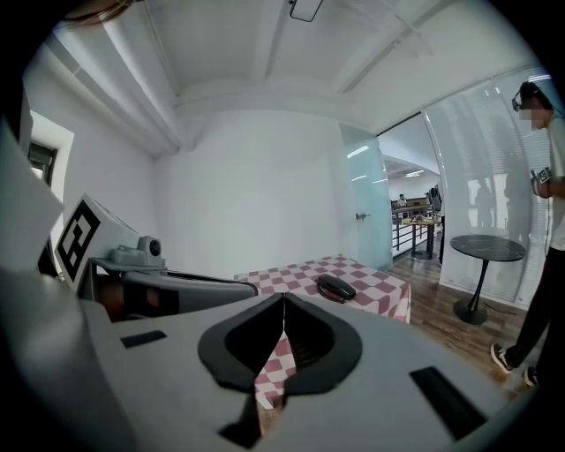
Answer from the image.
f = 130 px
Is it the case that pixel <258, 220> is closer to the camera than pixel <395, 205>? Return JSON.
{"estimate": true}

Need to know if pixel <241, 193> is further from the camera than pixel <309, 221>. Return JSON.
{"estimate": false}

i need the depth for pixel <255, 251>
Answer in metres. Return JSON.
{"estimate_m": 1.42}

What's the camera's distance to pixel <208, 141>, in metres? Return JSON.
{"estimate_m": 1.22}

